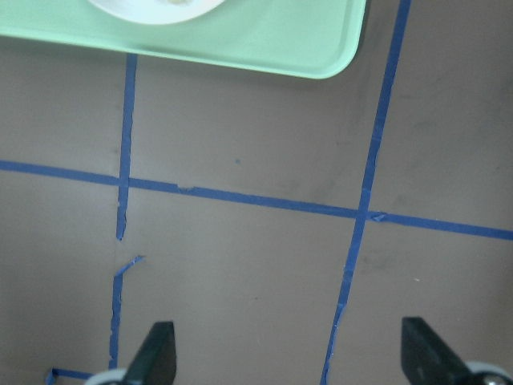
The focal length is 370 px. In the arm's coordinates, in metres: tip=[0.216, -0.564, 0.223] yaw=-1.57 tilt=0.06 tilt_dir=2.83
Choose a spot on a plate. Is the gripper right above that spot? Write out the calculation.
Plate: at (155, 12)
Going straight down, the gripper lands at: (275, 214)
Offset right in the image ≈ -0.104 m
Offset up in the image ≈ 0.189 m
Image right, in the arm's axes = (cos(yaw), sin(yaw)) = (cos(-1.57), sin(-1.57)) = (0.001, -1.000)
Image up, in the arm's axes = (-sin(yaw), cos(yaw)) = (1.000, 0.001)
Move = offset right * image right + offset up * image up = -0.104 * (0.001, -1.000) + 0.189 * (1.000, 0.001) = (0.189, 0.104) m
Goal = tip + move = (0.216, -0.564) + (0.189, 0.104) = (0.405, -0.460) m
Distance to move = sqrt(0.189^2 + 0.104^2) = 0.216 m
Lined up (within 0.02 m)? 0.216 >= 0.02, so no
